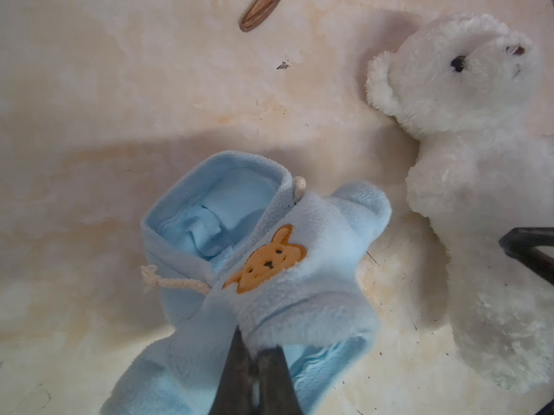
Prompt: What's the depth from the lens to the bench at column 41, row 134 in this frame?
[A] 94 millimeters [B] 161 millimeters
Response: [B] 161 millimeters

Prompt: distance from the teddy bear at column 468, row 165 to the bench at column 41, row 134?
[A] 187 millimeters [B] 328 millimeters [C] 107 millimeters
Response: [B] 328 millimeters

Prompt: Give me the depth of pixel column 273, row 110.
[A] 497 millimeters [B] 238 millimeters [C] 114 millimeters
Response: [B] 238 millimeters

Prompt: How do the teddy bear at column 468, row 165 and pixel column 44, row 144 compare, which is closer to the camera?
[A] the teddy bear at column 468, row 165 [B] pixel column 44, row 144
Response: [B] pixel column 44, row 144

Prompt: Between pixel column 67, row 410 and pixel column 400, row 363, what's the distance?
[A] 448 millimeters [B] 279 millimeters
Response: [B] 279 millimeters

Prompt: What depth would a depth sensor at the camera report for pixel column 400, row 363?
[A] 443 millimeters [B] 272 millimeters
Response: [B] 272 millimeters

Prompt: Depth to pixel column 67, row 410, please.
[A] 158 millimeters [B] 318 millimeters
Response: [A] 158 millimeters

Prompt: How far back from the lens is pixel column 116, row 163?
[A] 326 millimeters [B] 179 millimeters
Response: [B] 179 millimeters

